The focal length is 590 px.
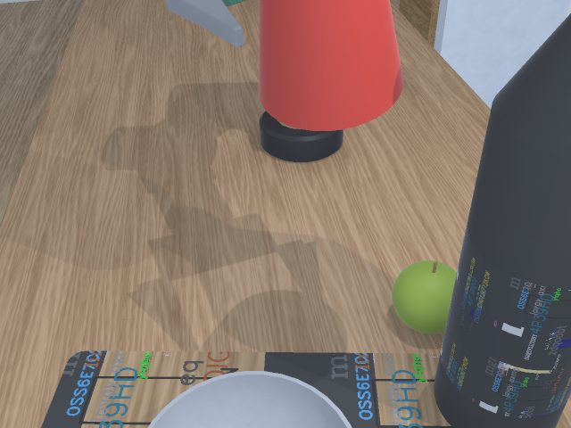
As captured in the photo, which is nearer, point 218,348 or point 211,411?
point 211,411

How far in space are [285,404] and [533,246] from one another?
0.668ft

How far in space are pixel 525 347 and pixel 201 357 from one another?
248 mm

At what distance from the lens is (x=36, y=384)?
456mm

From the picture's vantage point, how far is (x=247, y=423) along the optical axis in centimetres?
41.0

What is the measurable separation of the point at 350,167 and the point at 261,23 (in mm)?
385

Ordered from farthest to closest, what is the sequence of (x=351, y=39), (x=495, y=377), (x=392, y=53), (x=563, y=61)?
(x=495, y=377)
(x=392, y=53)
(x=351, y=39)
(x=563, y=61)

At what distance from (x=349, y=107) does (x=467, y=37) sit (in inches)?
69.60

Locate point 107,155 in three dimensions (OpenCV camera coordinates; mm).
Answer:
(-219, -72, 723)

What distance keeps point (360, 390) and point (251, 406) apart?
86mm

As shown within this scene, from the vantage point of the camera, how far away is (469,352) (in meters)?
0.369

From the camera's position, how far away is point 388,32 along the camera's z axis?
1.035 ft

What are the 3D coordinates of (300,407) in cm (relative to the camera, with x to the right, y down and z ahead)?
(1.0, 13.3, 40.4)

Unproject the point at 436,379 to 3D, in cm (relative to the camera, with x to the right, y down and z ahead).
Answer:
(11.1, 12.1, 43.1)

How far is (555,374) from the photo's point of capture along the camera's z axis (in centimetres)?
35.1

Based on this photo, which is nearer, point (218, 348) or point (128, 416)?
point (128, 416)

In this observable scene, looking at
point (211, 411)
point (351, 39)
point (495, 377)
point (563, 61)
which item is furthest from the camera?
point (211, 411)

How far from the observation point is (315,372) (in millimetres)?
457

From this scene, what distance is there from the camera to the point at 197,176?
68.1cm

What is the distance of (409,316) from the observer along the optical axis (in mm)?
464

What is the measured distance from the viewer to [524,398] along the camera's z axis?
364mm

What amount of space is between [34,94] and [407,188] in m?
2.130
